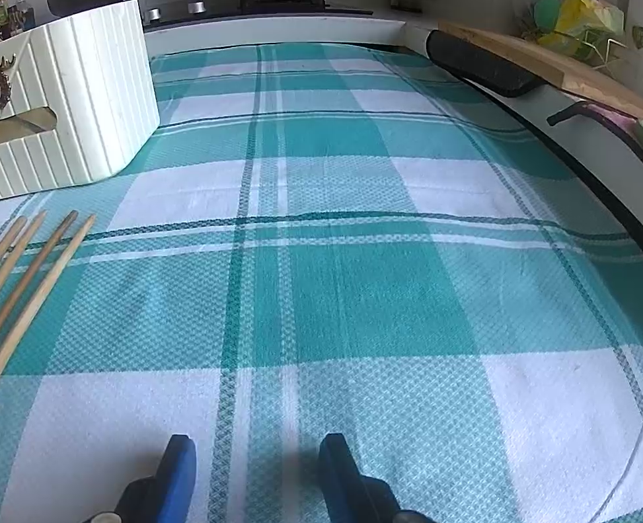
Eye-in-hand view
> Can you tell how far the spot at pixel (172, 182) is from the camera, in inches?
10 inches
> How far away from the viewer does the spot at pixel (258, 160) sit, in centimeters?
27 centimeters
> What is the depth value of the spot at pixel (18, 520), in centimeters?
9 centimeters
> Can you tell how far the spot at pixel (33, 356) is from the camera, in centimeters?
14 centimeters
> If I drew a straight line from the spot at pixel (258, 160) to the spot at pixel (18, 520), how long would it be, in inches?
10 inches
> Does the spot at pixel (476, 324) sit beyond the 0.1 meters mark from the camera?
Yes
